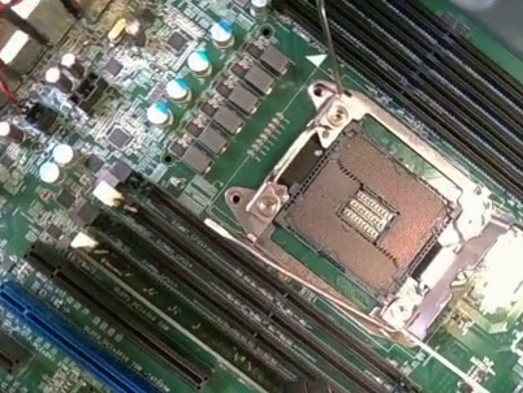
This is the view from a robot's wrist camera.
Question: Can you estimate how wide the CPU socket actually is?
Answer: 5.8 centimetres, roughly.

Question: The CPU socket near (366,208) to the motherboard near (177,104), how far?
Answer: Straight line: 9.0 centimetres.

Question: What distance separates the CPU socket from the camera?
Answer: About 21.5 centimetres.

